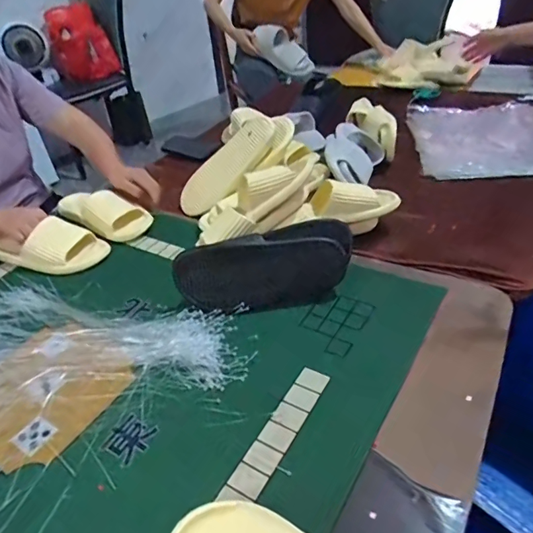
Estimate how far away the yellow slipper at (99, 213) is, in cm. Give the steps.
Edges: (66, 196), (141, 235)
True size parallel to the image plane ~ 18.3 cm
Size in the image = sqrt((141 - 66)**2 + (235 - 196)**2) = 85 px
Focal length ~ 450 px
Depth = focal length * true size / size in the image = 450 * 18.3 / 85 = 96.9 cm
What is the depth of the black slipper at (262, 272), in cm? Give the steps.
Edges: (176, 287), (352, 248)
True size parallel to the image plane ~ 28.8 cm
Size in the image = sqrt((352 - 176)**2 + (287 - 248)**2) = 180 px
Depth = focal length * true size / size in the image = 450 * 28.8 / 180 = 72.0 cm
